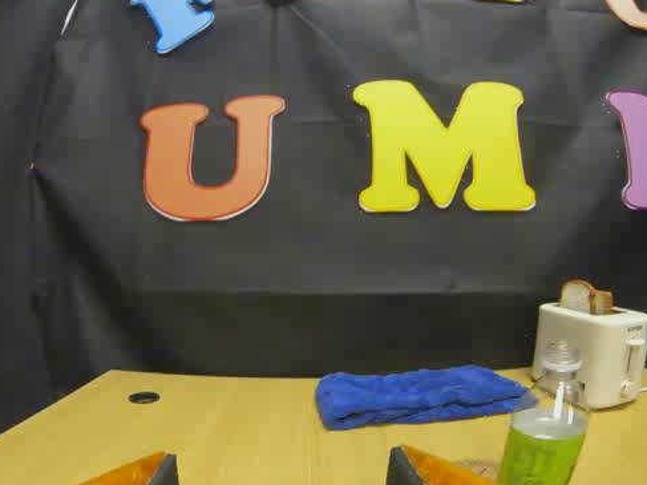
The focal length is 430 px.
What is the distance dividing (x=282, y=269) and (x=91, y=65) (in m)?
0.706

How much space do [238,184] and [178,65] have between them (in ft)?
1.166

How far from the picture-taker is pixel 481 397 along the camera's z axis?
0.536m

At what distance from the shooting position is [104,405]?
527mm

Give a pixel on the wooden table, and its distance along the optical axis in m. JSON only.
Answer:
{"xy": [227, 436], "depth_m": 0.468}

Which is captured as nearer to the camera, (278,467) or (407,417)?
(278,467)

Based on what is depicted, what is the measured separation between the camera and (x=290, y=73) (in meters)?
0.789

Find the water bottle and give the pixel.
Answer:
(544,436)

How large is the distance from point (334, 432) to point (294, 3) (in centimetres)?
93.4

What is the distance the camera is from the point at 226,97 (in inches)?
31.22

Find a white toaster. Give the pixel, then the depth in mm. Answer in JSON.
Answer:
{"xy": [593, 352], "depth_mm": 493}

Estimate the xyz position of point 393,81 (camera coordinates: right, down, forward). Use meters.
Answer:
(0.140, -0.351, 0.757)

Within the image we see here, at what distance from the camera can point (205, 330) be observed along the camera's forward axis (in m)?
0.736

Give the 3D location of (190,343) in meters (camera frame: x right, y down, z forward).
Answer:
(-0.246, 0.211, 0.738)

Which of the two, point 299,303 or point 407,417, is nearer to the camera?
point 407,417

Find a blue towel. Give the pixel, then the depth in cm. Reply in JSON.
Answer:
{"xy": [420, 395], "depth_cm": 55.2}

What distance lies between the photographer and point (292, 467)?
40.0cm

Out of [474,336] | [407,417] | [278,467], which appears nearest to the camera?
[278,467]

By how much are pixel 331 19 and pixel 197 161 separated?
0.447m

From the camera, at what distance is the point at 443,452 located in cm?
43.0

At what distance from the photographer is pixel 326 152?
0.757m
